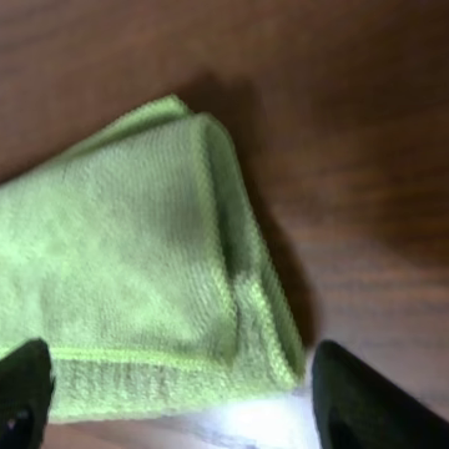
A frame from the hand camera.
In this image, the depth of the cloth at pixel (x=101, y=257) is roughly 146 mm.
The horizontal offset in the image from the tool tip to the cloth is 27 mm left.
